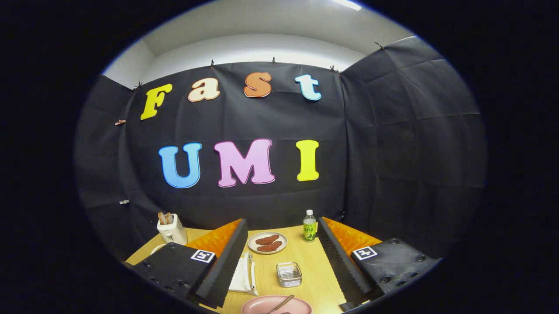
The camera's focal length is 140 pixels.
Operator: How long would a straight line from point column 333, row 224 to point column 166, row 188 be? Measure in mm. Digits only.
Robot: 1030
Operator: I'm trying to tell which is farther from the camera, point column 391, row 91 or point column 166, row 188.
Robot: point column 166, row 188
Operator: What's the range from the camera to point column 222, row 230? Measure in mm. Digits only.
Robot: 107
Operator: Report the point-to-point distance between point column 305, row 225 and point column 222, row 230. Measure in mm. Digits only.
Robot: 582
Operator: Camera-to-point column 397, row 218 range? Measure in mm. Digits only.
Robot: 577
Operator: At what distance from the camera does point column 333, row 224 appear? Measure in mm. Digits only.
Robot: 116
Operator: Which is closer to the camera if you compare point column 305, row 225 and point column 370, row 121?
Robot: point column 305, row 225
